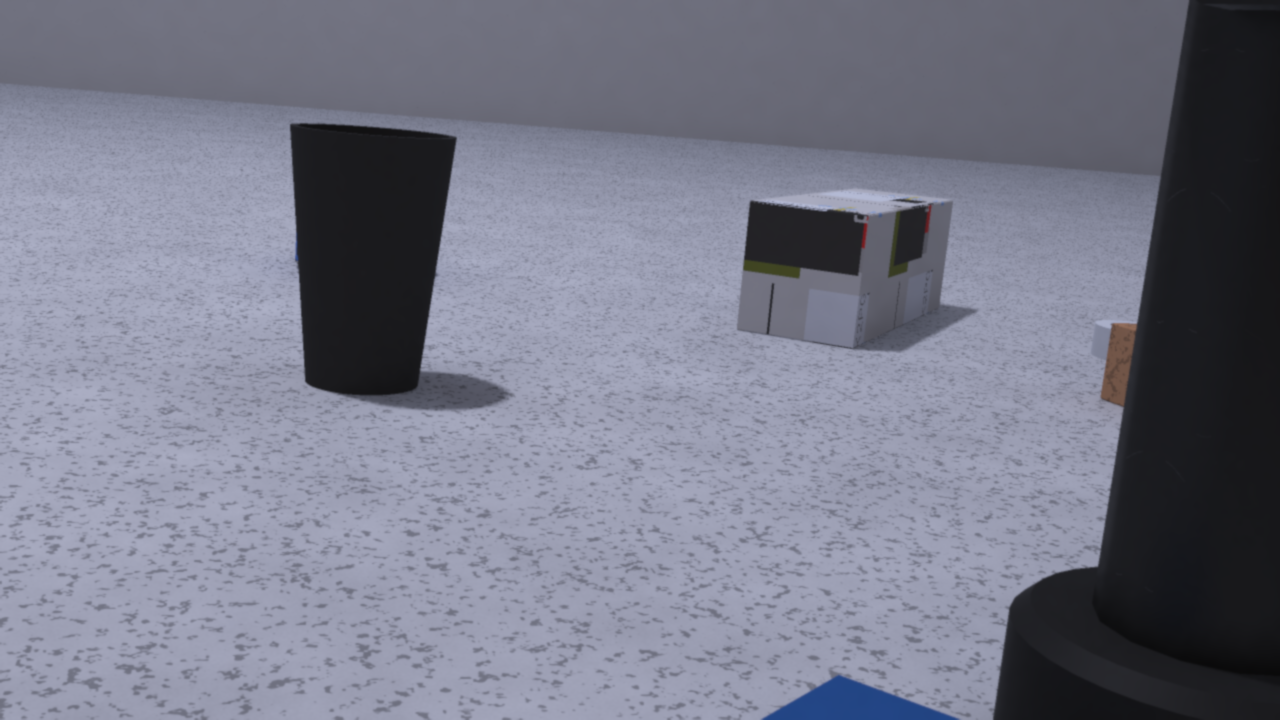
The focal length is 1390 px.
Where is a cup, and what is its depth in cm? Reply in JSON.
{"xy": [367, 251], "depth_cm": 56.6}
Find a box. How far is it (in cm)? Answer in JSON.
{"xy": [842, 264], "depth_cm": 78.7}
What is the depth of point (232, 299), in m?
0.775
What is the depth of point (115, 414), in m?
0.522
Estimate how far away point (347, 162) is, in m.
0.556
